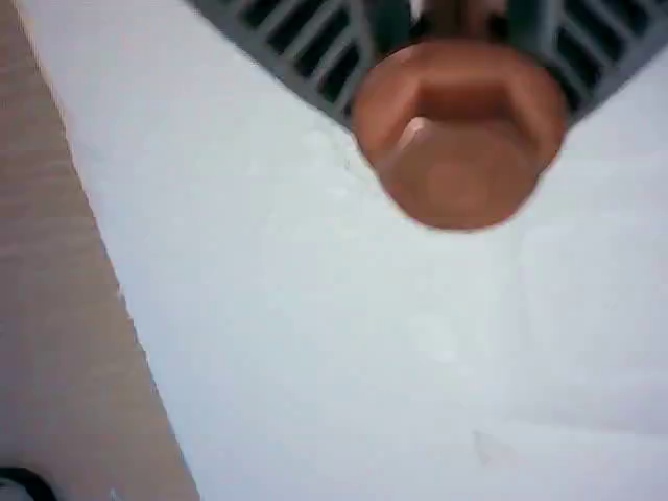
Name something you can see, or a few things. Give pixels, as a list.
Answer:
- bolt (459, 137)

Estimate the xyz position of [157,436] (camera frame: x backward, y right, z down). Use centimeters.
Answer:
(-20.3, -7.0, 8.2)

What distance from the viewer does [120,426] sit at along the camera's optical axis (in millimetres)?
203

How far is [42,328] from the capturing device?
0.197 metres

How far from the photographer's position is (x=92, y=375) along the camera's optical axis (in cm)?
20.1

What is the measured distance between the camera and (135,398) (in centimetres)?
20.3

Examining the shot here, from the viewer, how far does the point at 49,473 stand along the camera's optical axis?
19.4 cm

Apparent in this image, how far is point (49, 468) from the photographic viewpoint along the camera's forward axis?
7.67 inches

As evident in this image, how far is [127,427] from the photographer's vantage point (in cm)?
20.3

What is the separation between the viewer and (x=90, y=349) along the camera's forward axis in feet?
0.657
